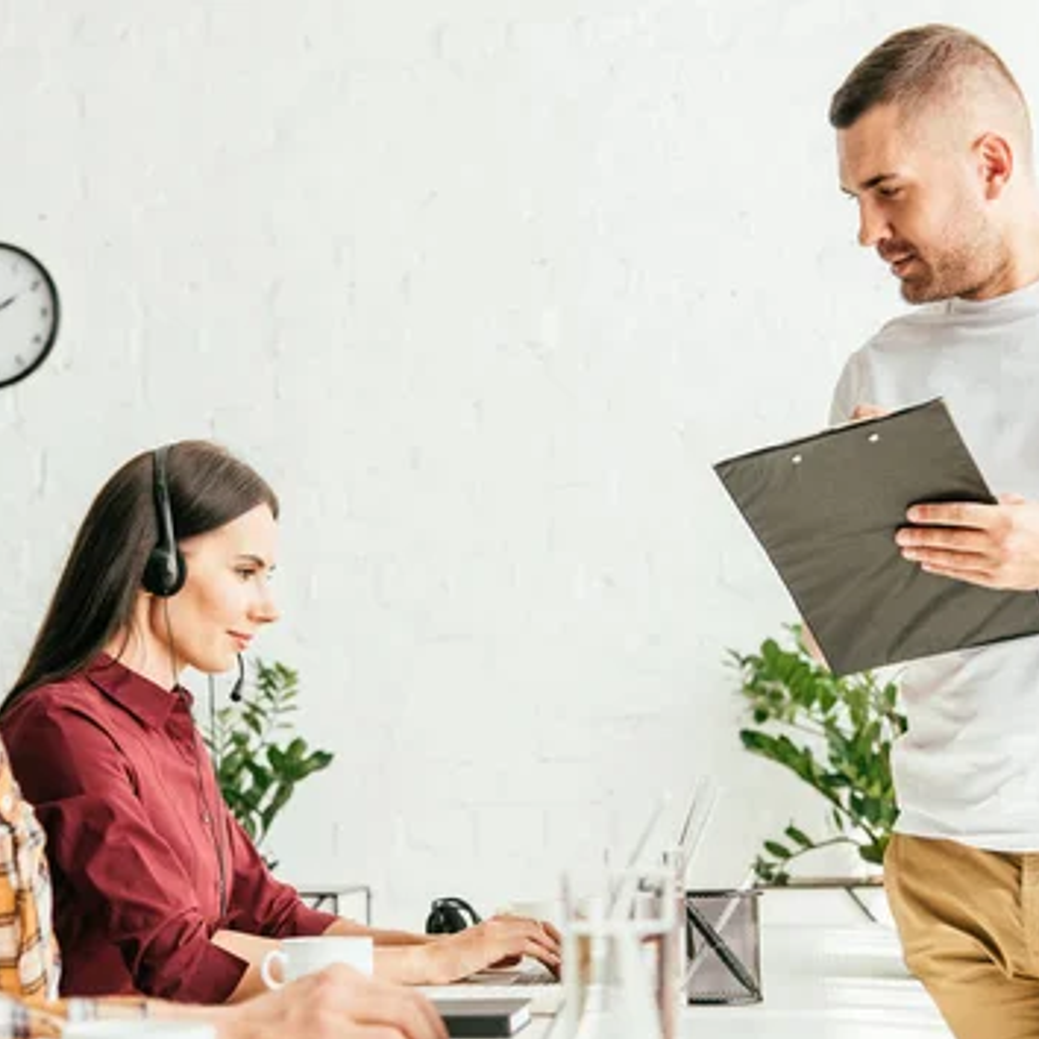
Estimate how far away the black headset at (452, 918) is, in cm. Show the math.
Edges: (425, 921), (481, 919)
Physical size ≈ 6.6 cm
Size in pixels = √((481 − 425)² + (921 − 919)²) = 56 px
Focal length ≈ 1990 px
Depth = focal length × physical size / size in pixels = 1990 × 6.6 / 56 = 234.5 cm
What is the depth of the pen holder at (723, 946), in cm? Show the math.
Edges: (722, 889), (724, 1004)
Physical size ≈ 9.7 cm
Size in pixels = √((724 − 722)² + (1004 − 889)²) = 115 px
Depth = focal length × physical size / size in pixels = 1990 × 9.7 / 115 = 167.9 cm
